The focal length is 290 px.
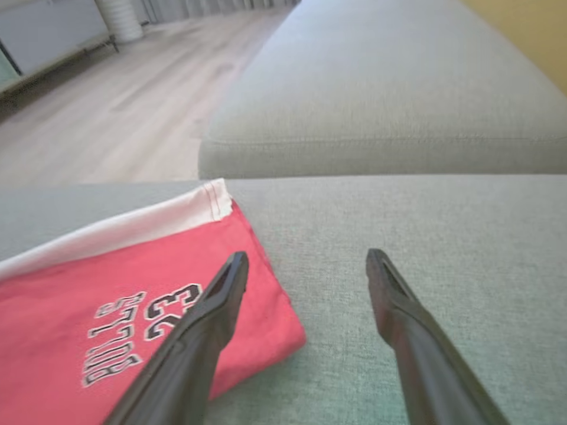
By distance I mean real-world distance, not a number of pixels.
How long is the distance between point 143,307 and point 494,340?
189 millimetres

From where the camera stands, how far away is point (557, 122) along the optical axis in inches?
13.46

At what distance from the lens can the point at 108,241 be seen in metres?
0.21

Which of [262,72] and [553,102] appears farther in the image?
[262,72]

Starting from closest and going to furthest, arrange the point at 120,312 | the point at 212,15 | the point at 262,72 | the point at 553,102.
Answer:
the point at 120,312
the point at 553,102
the point at 262,72
the point at 212,15

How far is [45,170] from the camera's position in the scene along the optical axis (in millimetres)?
1227

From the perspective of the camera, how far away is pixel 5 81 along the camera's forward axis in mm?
1749

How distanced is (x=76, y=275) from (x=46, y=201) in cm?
17.9

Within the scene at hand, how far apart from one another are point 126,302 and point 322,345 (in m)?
0.12

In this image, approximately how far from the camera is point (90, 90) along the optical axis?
1.90m

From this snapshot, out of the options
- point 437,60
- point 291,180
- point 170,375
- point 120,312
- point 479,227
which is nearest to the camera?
point 170,375

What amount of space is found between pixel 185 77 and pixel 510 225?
191.8 centimetres

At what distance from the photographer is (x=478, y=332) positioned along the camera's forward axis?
0.445 ft

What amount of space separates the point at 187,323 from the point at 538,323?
0.17 metres

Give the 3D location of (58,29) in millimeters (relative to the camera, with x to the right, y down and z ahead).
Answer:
(-1481, -1206, 2038)

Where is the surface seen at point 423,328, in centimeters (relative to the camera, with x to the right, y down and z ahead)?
(3.5, 2.9, 6.8)

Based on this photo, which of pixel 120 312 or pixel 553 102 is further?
pixel 553 102

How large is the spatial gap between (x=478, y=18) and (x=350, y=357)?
2.658ft

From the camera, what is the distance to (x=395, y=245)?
0.19 metres

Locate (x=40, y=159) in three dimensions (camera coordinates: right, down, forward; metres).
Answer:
(-1.041, -0.225, 1.308)

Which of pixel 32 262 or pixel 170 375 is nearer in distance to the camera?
pixel 170 375

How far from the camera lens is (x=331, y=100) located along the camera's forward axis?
16.56 inches

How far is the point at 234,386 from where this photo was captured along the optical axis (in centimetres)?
13.5
